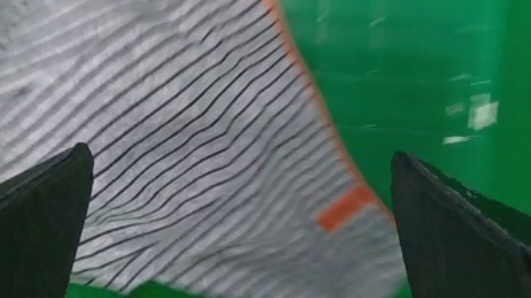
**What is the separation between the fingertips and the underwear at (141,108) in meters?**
around 0.088 m

